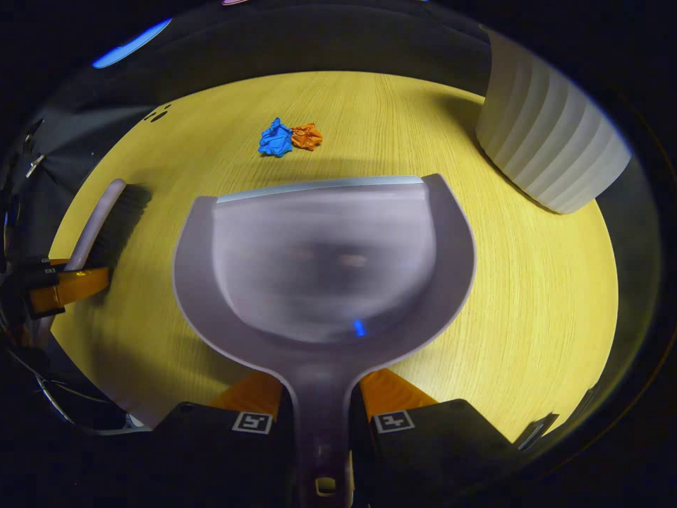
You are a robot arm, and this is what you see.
<question>Is the spot at <157, 214> out past 8 centimetres from the camera?</question>
<answer>Yes.</answer>
<question>Is the spot at <355, 213> out past 8 centimetres from the camera?</question>
<answer>Yes.</answer>
<question>Is the spot at <384, 240> out past 20 centimetres from the camera?</question>
<answer>No.</answer>
<question>Is the spot at <474, 347> out past 10 centimetres from the camera?</question>
<answer>Yes.</answer>
